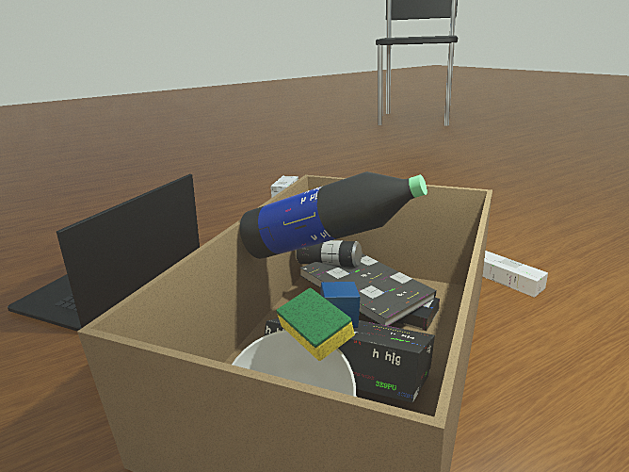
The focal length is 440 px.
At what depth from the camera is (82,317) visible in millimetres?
857

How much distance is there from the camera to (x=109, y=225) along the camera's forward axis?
34.12 inches

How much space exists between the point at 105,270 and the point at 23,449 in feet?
1.101

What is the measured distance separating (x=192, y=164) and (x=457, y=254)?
139.8cm

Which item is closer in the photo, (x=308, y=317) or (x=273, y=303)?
(x=308, y=317)

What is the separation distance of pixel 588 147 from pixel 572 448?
1.736m

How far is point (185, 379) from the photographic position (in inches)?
18.12

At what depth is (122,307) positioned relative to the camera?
0.548 metres

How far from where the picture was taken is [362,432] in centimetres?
38.8

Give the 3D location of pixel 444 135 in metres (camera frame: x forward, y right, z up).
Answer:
(2.257, 0.676, 0.522)

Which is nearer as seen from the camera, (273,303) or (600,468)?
(600,468)

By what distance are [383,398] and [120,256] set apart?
58.5 cm

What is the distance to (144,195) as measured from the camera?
93.0 cm

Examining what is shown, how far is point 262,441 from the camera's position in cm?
45.2

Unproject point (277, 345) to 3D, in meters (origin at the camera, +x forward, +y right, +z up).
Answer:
(0.613, -0.051, -0.150)

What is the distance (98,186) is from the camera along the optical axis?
175.6cm
